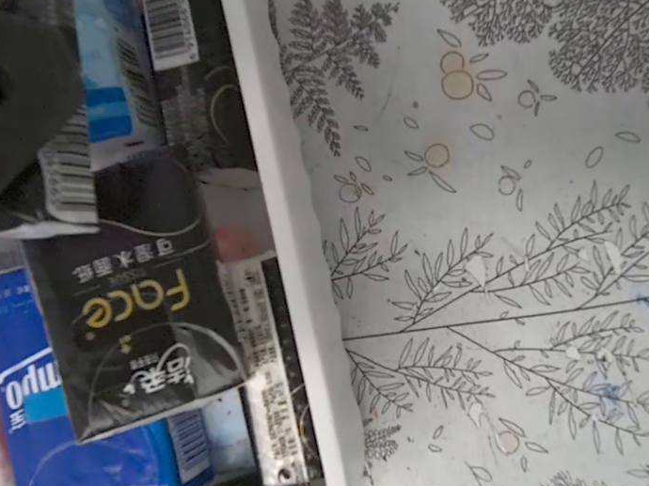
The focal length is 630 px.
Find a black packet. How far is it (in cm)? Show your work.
Position in the image: (130, 296)
Edge pixels: (97, 173), (166, 415)
Size in the image = sqrt((166 - 97)^2 + (415 - 173)^2) = 252 px
Real size ≈ 6.2 cm
Distance from the camera = focal length * real size / size in the image = 630 * 6.2 / 252 = 15.5 cm
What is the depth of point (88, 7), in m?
0.180
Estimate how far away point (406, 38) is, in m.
0.225
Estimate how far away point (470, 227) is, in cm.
22.1
